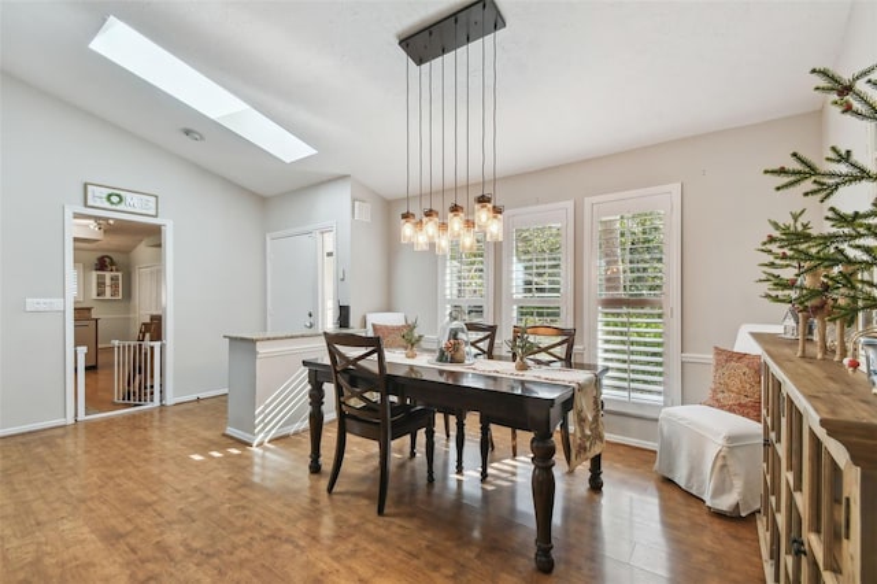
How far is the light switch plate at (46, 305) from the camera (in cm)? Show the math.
Opposite edges: (25, 305), (64, 305)
Physical size ≈ 38.0 cm
Size in the image = 64 - 25 = 39 px
Focal length ≈ 400 px
Distance = focal length * physical size / size in the image = 400 * 38.0 / 39 = 389.7 cm
